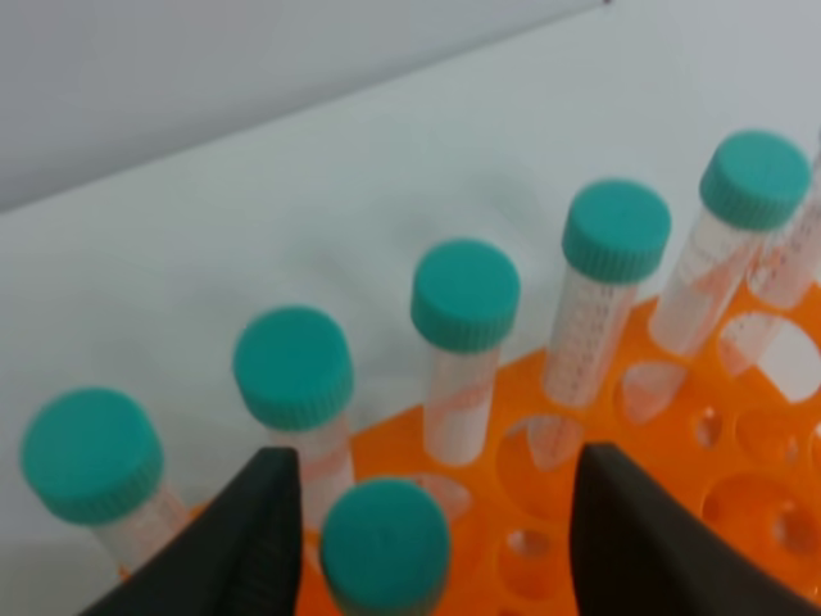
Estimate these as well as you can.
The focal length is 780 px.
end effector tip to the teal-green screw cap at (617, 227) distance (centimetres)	7
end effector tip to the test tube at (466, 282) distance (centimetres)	5
